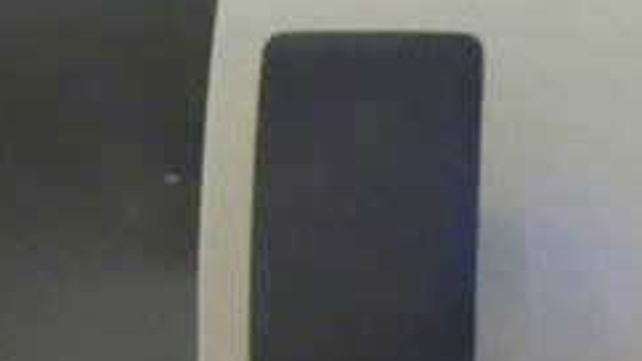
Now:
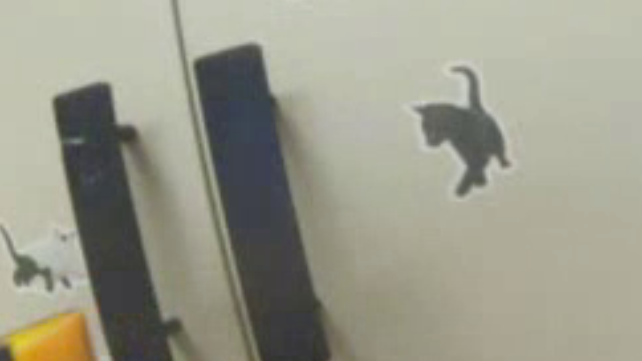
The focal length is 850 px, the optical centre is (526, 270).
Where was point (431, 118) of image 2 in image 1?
out of view
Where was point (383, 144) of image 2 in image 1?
out of view
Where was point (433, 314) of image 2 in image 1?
out of view
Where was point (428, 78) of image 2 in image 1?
out of view
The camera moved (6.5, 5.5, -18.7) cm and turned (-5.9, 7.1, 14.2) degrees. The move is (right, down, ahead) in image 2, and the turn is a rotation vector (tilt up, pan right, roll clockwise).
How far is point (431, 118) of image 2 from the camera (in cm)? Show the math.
In image 1: out of view, so can't triangulate
Depth by eye ≈ 33.0 cm
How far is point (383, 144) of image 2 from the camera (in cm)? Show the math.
In image 1: out of view, so can't triangulate
Depth by eye ≈ 33.4 cm
